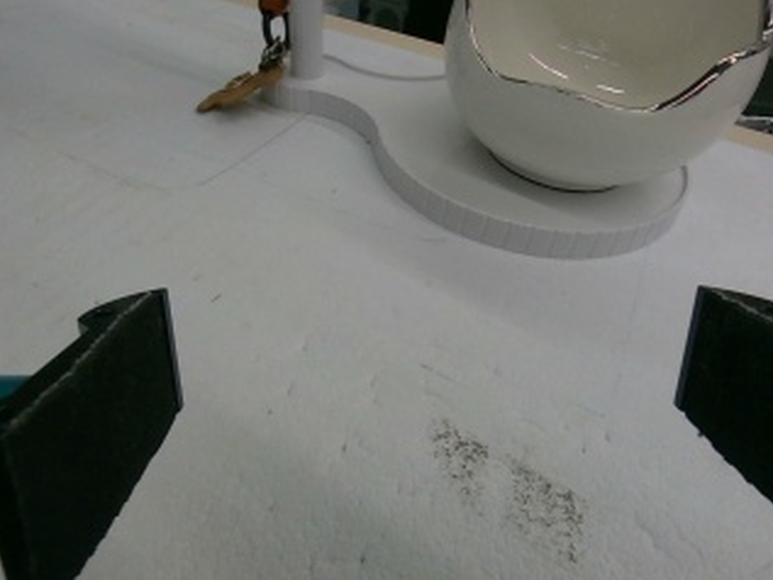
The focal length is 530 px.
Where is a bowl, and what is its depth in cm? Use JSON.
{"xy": [605, 81], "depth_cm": 26.4}
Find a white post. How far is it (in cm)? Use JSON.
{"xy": [303, 40], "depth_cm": 30.7}
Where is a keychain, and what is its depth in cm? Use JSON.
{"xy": [247, 84], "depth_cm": 30.4}
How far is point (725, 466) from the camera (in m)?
0.171
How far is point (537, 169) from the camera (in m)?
0.237
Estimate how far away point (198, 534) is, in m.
0.145
